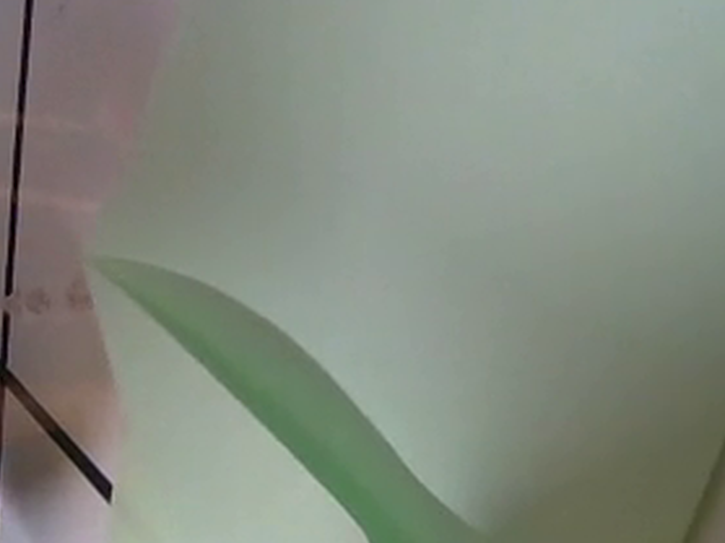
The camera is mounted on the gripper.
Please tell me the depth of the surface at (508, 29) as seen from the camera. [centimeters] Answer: 9.7
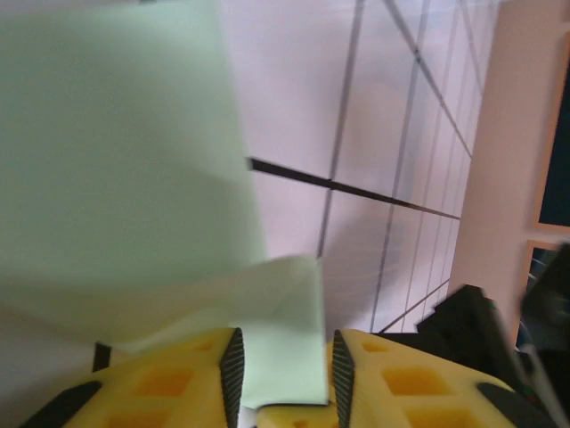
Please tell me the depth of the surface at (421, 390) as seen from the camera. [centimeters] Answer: 7.3
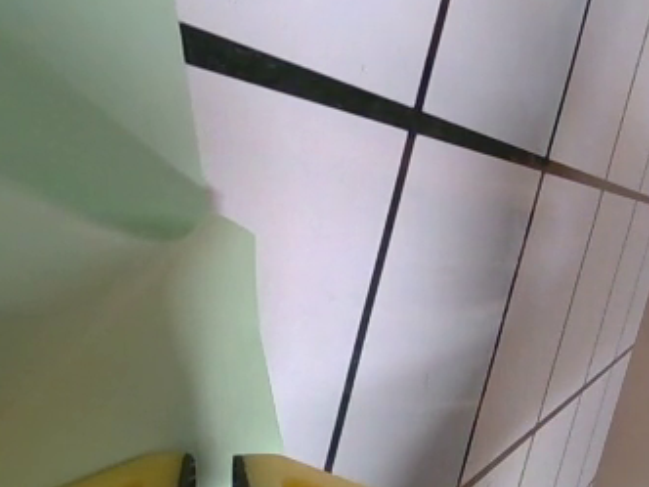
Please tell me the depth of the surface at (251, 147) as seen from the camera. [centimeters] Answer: 9.6
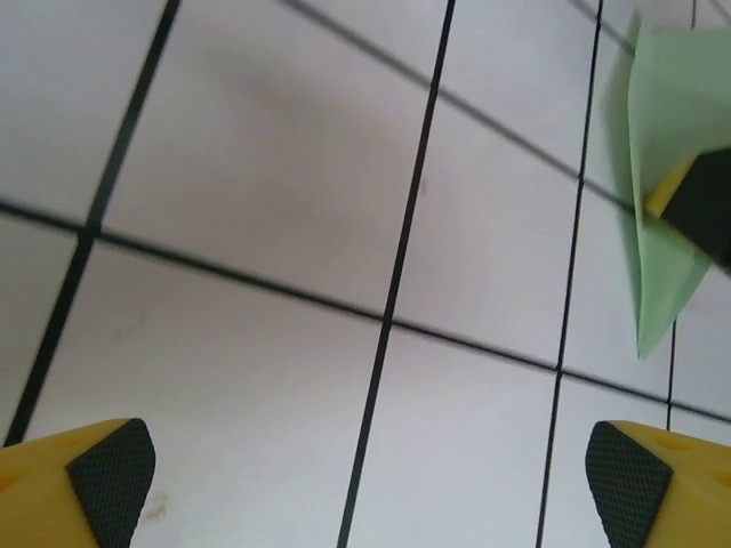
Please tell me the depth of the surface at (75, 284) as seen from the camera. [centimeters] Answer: 12.0
